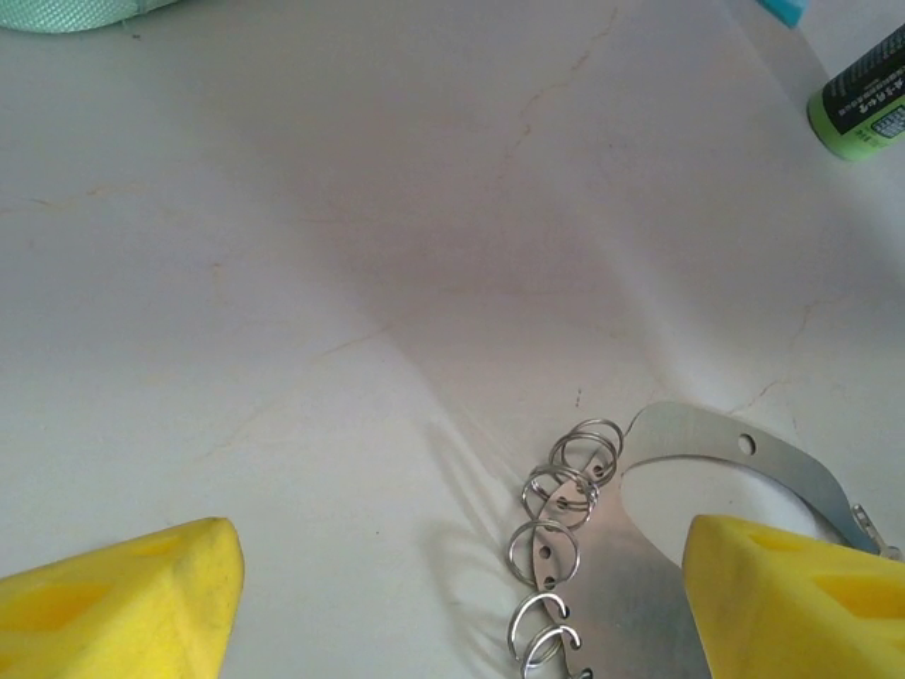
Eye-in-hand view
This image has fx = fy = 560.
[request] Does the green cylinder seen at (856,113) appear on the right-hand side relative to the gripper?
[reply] yes
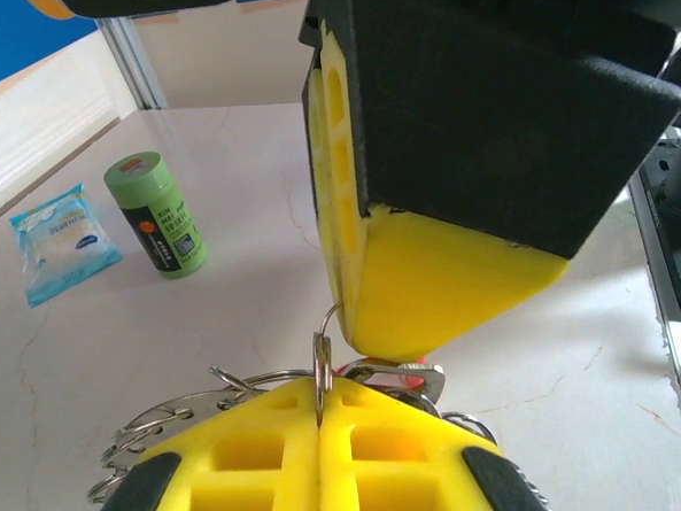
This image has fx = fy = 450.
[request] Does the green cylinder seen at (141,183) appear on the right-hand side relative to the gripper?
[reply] no
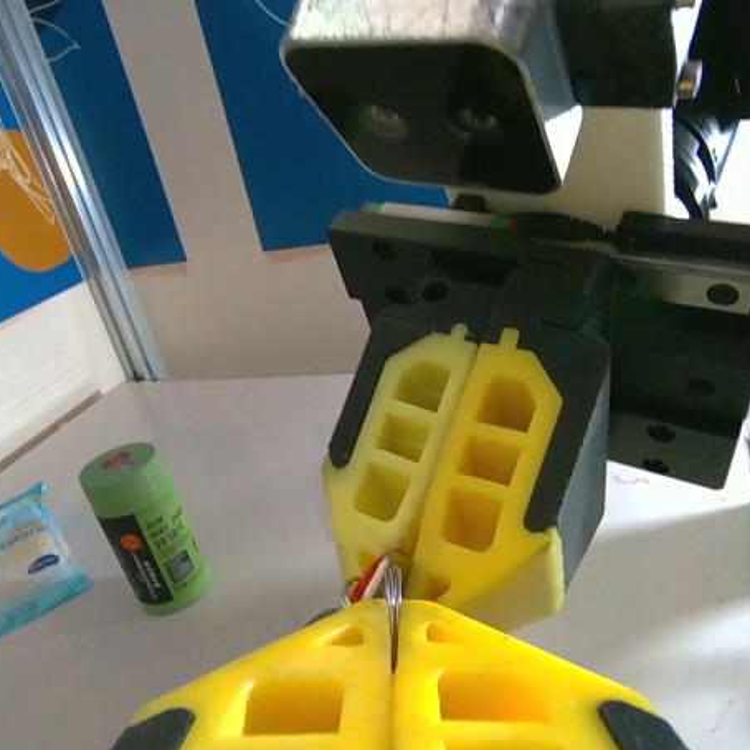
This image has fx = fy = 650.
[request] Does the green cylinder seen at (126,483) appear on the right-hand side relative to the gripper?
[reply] no
